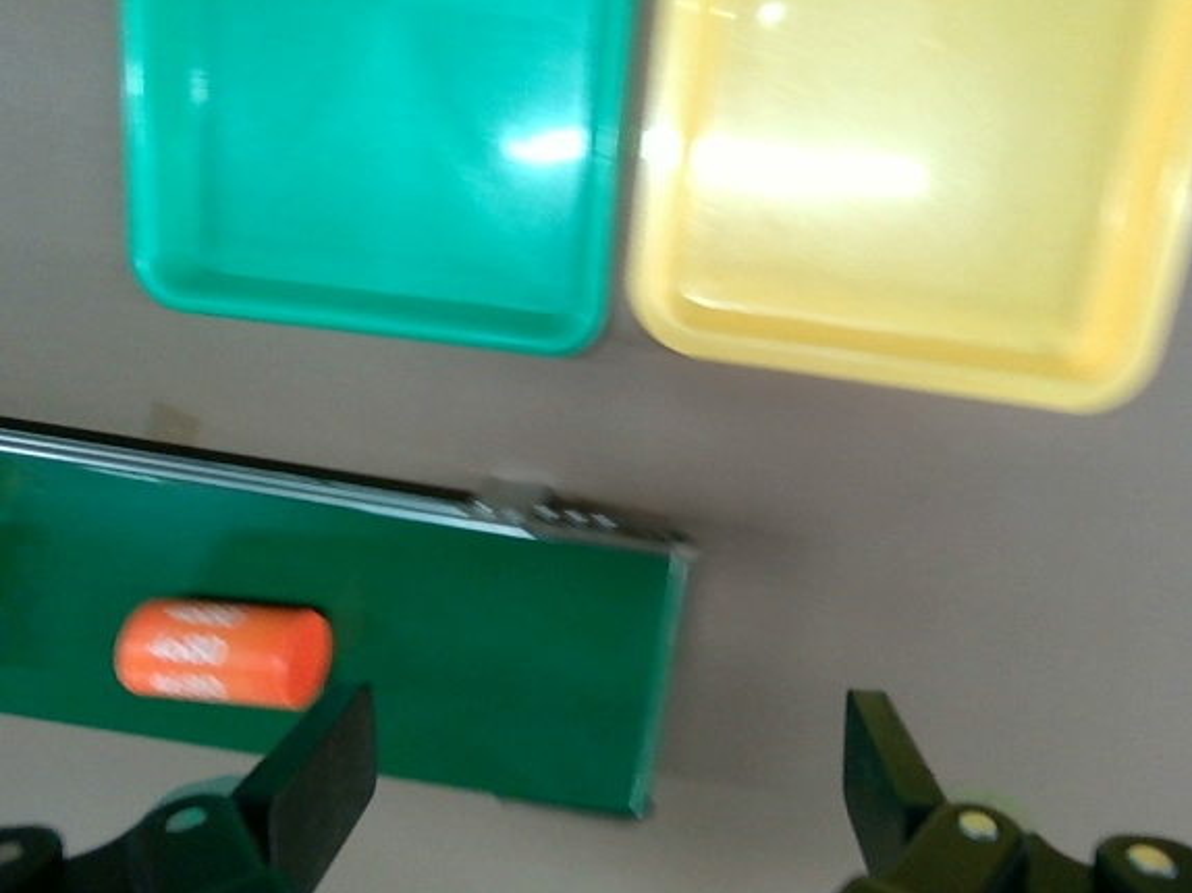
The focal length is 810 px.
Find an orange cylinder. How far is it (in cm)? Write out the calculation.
Position in the image: (187, 651)
Edge pixels: (116, 643), (331, 662)
Span in pixels = √((331 − 116)² + (662 − 643)²) = 216 px
Real span ≈ 10.1 cm
Depth = focal length × real span / span in pixels = 810 × 10.1 / 216 = 37.9 cm
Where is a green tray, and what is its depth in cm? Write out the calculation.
Position in the image: (376, 102)
Edge pixels: (127, 134), (619, 134)
Span in pixels = 619 − 127 = 492 px
Real span ≈ 25.2 cm
Depth = focal length × real span / span in pixels = 810 × 25.2 / 492 = 41.5 cm
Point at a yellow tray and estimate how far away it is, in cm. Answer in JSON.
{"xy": [929, 144], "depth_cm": 40.7}
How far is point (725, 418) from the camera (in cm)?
44.2
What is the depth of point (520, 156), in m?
0.420
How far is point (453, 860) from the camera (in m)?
0.513
